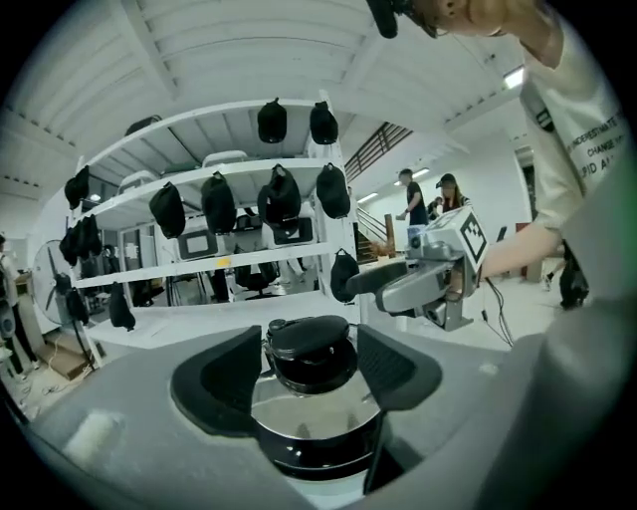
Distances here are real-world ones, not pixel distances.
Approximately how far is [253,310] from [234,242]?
1.656ft

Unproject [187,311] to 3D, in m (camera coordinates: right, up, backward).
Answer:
(-1.019, -0.475, -0.959)

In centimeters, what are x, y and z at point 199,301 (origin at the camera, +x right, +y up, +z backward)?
(-235.4, -100.7, -258.8)

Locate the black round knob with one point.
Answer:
[309, 348]

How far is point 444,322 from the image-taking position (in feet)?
0.485

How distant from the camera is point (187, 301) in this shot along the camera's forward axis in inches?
99.90

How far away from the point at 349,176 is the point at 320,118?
5.154m

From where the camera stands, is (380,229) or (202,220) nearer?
(202,220)

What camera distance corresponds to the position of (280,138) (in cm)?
65.1

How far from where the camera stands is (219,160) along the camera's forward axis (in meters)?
0.736

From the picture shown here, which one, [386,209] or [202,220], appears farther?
[386,209]

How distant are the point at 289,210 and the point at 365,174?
15.765ft

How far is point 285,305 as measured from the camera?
1.094m

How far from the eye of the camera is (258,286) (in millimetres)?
1677

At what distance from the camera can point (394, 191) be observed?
4426mm

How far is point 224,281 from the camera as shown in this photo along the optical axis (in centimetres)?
211.5

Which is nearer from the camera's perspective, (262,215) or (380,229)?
(262,215)

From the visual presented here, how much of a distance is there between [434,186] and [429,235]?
4629 millimetres
